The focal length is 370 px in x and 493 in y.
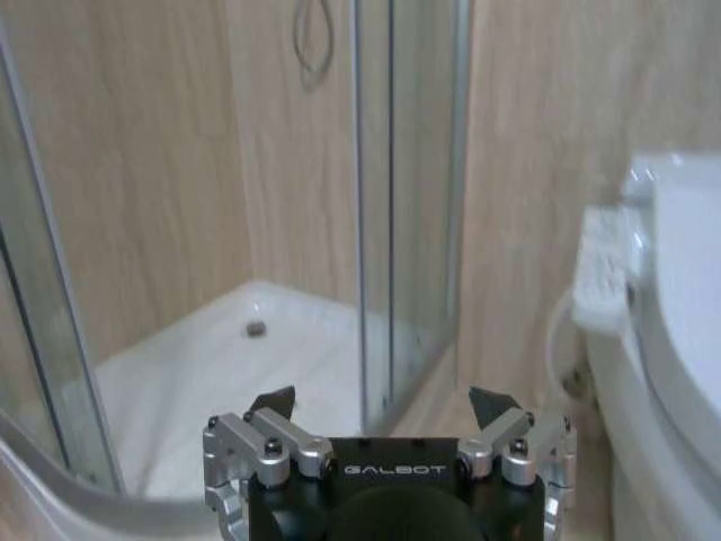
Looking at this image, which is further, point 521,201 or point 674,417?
point 521,201

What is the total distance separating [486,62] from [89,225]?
3.620 ft

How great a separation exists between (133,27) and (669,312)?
130.4 centimetres

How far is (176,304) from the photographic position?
1260 mm

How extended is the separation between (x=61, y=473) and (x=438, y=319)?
910mm

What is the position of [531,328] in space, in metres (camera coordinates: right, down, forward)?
(0.461, 0.105, 1.024)

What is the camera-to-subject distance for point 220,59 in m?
1.297

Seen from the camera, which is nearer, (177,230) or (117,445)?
(117,445)

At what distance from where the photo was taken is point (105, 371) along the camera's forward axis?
3.487 ft

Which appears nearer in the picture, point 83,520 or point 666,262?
point 666,262

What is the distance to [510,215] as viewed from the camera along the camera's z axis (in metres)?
0.983

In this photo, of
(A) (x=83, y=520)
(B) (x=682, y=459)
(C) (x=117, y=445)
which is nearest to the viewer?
(B) (x=682, y=459)

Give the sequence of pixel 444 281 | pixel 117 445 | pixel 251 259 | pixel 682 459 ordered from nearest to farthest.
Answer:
1. pixel 682 459
2. pixel 117 445
3. pixel 444 281
4. pixel 251 259

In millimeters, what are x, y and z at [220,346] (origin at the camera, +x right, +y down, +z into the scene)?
(-483, 171, 1228)

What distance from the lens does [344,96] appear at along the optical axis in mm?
1121

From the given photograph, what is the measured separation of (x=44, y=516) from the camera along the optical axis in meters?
0.786

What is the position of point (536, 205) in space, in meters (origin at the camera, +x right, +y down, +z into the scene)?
(0.440, -0.139, 0.946)

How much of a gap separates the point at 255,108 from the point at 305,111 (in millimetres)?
228

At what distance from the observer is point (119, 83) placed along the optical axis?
1.020 m

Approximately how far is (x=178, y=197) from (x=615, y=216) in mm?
1210

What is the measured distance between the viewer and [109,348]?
1097 mm

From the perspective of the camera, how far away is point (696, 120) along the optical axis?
0.763m

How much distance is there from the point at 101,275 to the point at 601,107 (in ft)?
4.387
